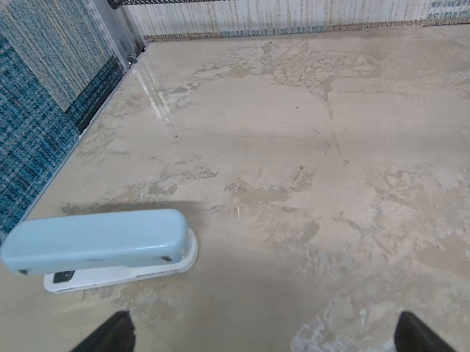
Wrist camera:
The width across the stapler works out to 5 centimetres.
